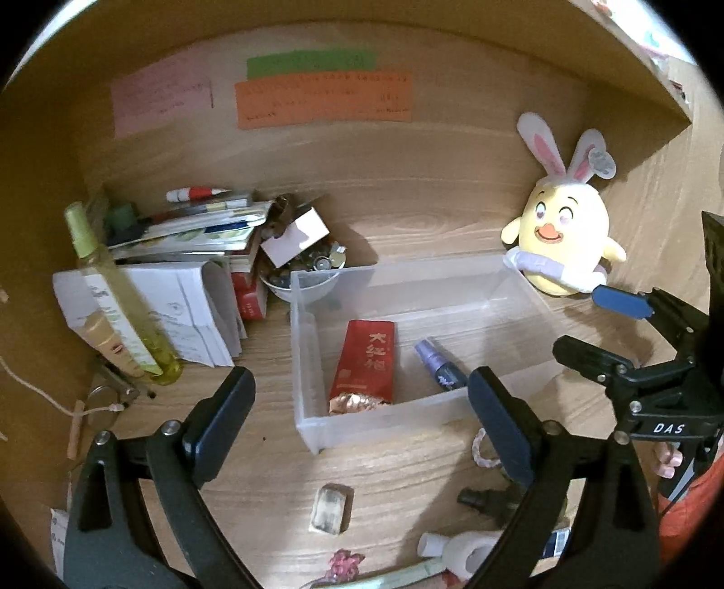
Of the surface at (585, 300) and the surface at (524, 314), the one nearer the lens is the surface at (524, 314).
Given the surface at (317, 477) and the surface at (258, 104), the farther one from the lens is the surface at (258, 104).
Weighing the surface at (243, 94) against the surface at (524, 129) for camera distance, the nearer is the surface at (243, 94).
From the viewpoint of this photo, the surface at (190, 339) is 9.7 in away.
